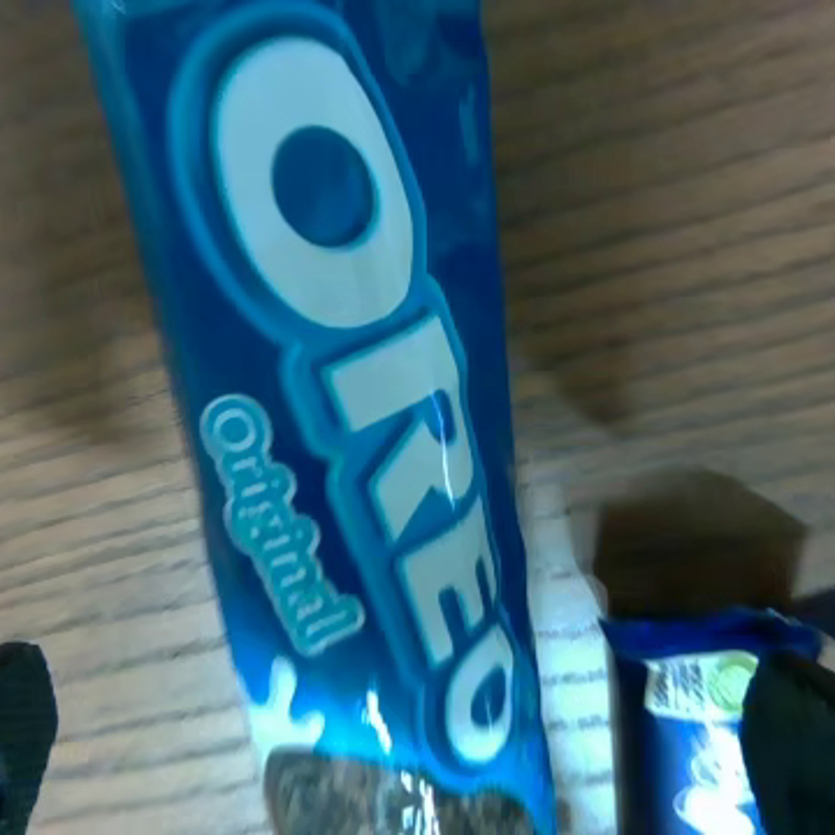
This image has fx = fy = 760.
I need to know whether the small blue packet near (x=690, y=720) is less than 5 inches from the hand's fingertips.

Yes

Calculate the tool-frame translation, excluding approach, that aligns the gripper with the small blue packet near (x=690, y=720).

2.0 inches right; 1.0 inches down

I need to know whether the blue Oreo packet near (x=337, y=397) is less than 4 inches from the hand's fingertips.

Yes

